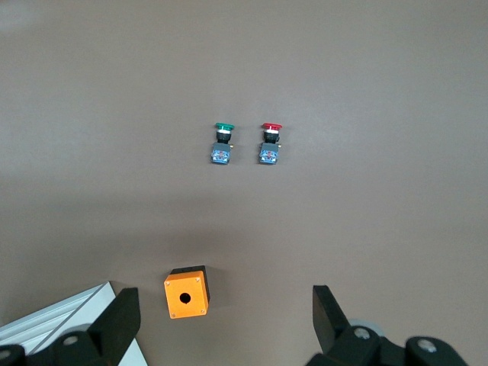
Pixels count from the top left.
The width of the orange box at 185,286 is 8.1 cm.
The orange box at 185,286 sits 57.0 cm from the camera.
